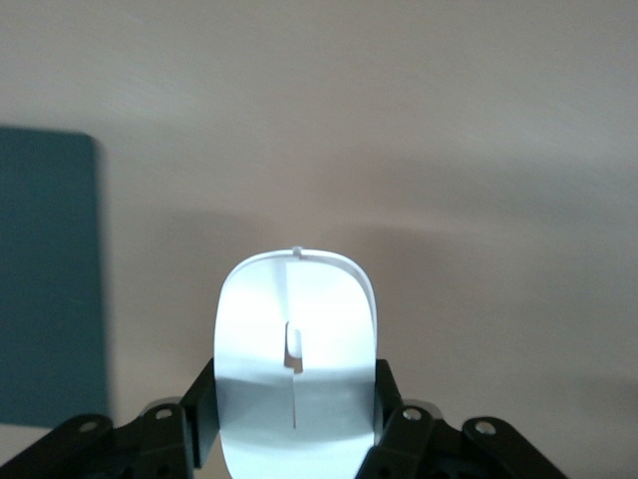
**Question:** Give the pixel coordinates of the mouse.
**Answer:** (295, 354)

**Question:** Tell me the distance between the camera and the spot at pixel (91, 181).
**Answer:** 22.9 centimeters

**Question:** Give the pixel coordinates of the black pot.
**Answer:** I can't tell, because I don't see any black pot.

